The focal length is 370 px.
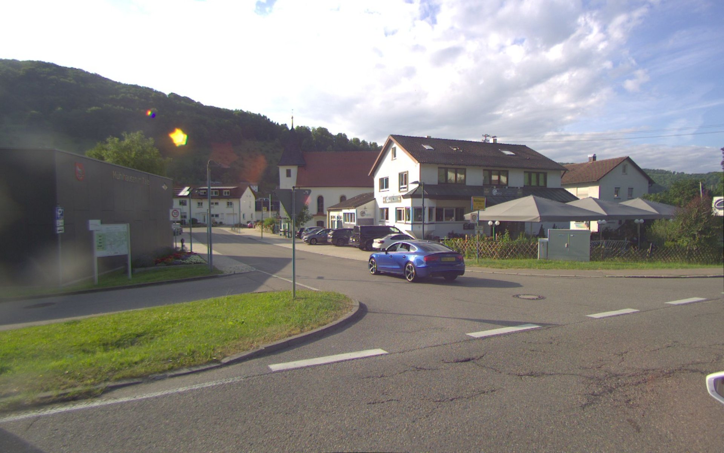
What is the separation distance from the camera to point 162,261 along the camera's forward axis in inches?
763

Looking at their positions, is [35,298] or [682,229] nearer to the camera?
[35,298]

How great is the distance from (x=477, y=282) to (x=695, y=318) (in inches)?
210

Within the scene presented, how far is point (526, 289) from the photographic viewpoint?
9.89 metres

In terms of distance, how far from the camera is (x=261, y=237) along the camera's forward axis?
44.5 m

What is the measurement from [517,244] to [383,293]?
518 inches

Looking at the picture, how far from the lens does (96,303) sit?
11013 millimetres

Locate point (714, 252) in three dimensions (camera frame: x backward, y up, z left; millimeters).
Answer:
(-18851, -1136, -17735)

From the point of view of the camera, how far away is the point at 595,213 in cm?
2235

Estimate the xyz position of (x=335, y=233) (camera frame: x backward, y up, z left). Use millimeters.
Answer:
(-35261, -343, 2812)

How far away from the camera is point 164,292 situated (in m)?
12.2

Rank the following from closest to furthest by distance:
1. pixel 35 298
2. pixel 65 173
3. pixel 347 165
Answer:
pixel 35 298 < pixel 65 173 < pixel 347 165

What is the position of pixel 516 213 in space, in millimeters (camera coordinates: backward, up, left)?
(-21426, 858, -8734)

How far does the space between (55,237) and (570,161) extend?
54.0 m

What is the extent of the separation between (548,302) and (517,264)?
914cm

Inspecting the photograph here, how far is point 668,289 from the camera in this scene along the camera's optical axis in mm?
9846

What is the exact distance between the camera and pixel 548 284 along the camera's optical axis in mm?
10797

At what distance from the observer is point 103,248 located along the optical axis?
1538 cm

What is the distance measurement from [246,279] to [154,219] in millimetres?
17150

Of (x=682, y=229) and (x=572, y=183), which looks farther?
(x=572, y=183)

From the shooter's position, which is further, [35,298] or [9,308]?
[35,298]

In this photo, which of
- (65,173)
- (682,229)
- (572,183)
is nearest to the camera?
(65,173)

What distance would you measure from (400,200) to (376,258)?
804 inches
